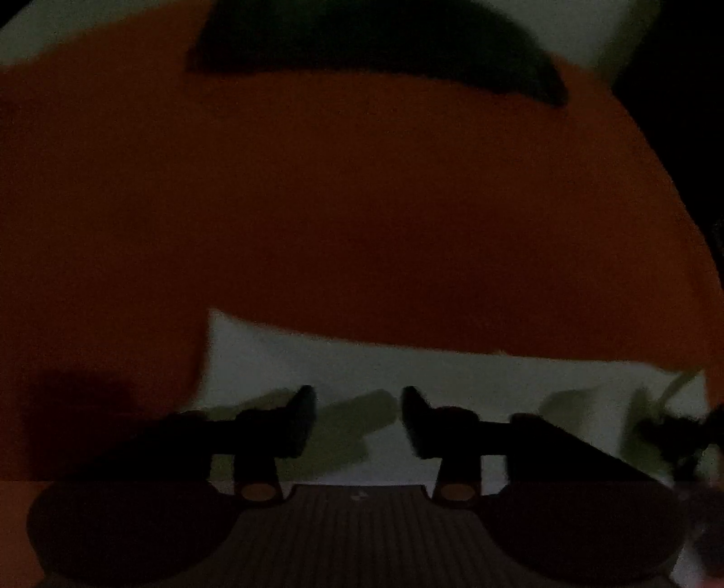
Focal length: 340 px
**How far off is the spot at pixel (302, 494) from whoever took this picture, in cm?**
Roughly 6.1 centimetres

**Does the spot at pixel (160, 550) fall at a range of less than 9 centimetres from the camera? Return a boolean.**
True

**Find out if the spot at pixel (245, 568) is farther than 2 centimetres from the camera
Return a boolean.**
True

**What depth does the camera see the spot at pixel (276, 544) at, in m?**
Roughly 0.046 metres

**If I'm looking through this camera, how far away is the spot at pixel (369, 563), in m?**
Roughly 0.042 metres

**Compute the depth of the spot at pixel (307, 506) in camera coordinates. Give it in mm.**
Roughly 57 millimetres

